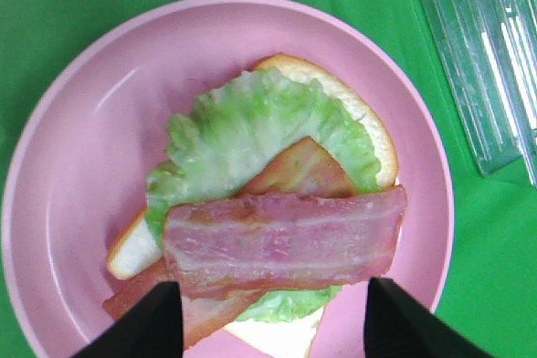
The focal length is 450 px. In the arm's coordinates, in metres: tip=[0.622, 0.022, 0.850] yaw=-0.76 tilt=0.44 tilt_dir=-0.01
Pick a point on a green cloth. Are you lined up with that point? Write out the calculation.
Green cloth: pixel (504, 298)
Going straight down, the gripper lands at: (209, 254)
Gap right in the image ≈ 0.200 m
Gap up in the image ≈ -0.045 m
Image right, in the arm's axes = (cos(yaw), sin(yaw)) = (cos(-0.76), sin(-0.76)) = (0.725, -0.689)
Image up, in the arm's axes = (-sin(yaw), cos(yaw)) = (0.689, 0.725)
Move = gap right · image right + gap up · image up = 0.200 · (0.725, -0.689) + (-0.045) · (0.689, 0.725) = (0.114, -0.170) m
Target = tip + move = (0.622, 0.022) + (0.114, -0.170) = (0.736, -0.148) m
Length of the move = √(0.114² + (-0.170)²) = 0.205 m
Lined up (within 0.02 m)? 0.205 ≥ 0.02, so no
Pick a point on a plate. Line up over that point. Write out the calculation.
Plate: pixel (94, 135)
Going straight down, the gripper lands at: (209, 254)
Gap right in the image ≈ -0.045 m
Gap up in the image ≈ 0.051 m
Image right, in the arm's axes = (cos(yaw), sin(yaw)) = (cos(-0.76), sin(-0.76)) = (0.725, -0.689)
Image up, in the arm's axes = (-sin(yaw), cos(yaw)) = (0.689, 0.725)
Move = gap right · image right + gap up · image up = -0.045 · (0.725, -0.689) + 0.051 · (0.689, 0.725) = (0.003, 0.068) m
Target = tip + move = (0.622, 0.022) + (0.003, 0.068) = (0.625, 0.090) m
Length of the move = √(0.003² + 0.068²) = 0.068 m
Lined up to begin with (within 0.02 m)? 0.068 ≥ 0.02, so no
